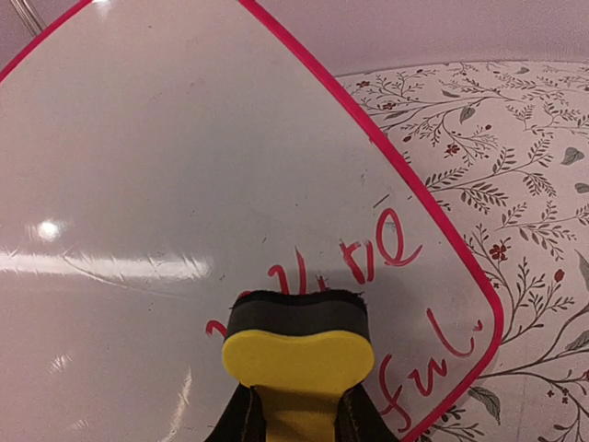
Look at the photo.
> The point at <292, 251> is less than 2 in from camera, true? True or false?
false
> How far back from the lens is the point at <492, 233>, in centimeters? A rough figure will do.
19 cm
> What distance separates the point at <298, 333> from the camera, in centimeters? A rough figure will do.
7 cm
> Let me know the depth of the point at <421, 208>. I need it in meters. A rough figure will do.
0.13 m
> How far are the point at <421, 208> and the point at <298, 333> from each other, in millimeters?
85 mm
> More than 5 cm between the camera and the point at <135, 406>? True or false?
true
